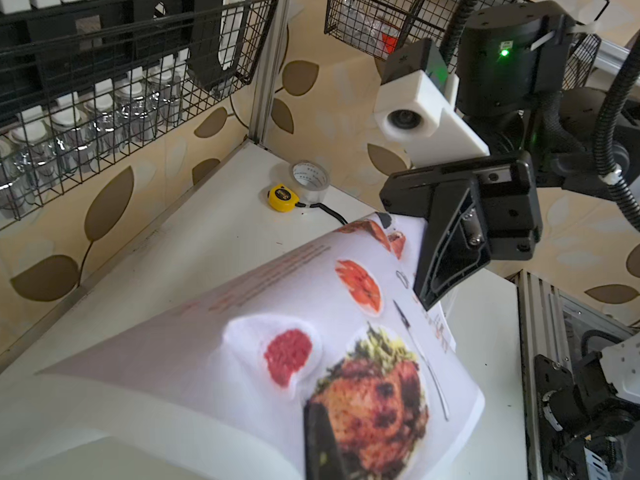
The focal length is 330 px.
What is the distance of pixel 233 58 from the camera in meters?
0.304

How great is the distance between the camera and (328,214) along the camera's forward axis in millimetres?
732

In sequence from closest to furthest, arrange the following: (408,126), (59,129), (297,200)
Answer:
(59,129) → (408,126) → (297,200)

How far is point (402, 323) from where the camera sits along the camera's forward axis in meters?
0.145

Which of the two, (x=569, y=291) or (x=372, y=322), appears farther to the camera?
(x=569, y=291)

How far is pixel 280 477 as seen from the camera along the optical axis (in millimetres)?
67

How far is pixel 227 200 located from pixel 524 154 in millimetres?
553

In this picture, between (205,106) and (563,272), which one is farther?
(563,272)

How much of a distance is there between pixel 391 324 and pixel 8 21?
0.203 meters

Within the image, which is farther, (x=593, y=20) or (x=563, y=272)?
(x=563, y=272)

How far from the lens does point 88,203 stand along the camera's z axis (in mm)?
438

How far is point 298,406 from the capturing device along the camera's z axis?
9.0 cm

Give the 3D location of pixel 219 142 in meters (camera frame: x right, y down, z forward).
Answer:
(-0.225, -0.203, 0.714)

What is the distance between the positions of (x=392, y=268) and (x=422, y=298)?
60mm

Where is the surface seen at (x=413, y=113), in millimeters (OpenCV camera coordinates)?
(60, -77, 214)

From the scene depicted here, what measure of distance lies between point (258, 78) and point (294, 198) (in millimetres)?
283

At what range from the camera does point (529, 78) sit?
0.831 ft

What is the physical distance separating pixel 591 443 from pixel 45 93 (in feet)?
2.579

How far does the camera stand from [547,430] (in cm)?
55.8

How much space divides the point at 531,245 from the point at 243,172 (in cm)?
60.9

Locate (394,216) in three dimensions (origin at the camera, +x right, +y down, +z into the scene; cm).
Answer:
(4.8, -1.4, 21.5)

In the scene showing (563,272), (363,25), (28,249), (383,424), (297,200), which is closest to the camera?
(383,424)

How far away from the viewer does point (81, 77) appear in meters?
0.176
